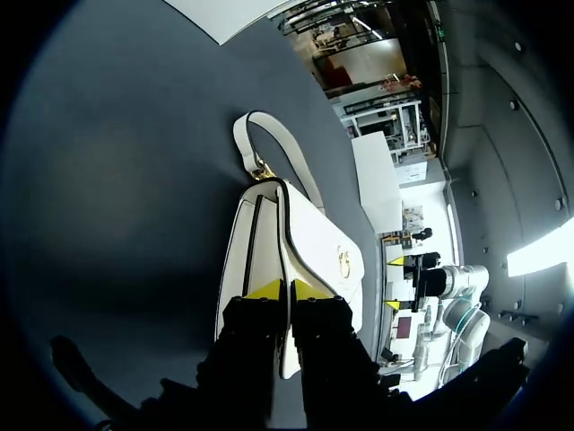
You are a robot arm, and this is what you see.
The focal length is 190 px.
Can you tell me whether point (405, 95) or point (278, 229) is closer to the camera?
Point (278, 229).

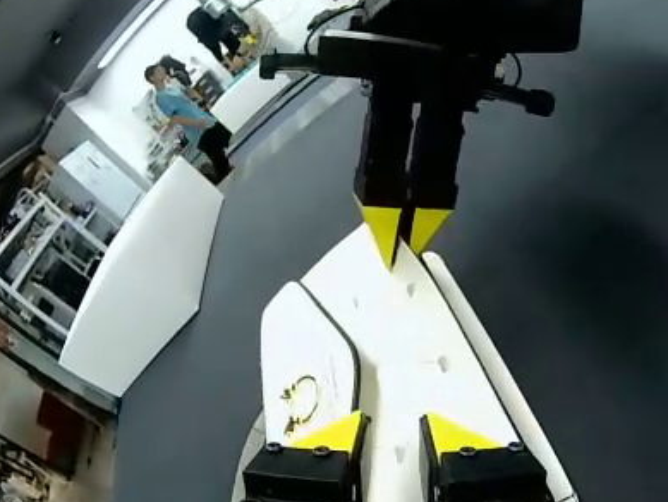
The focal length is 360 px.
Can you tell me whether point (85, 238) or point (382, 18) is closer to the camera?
Point (382, 18).

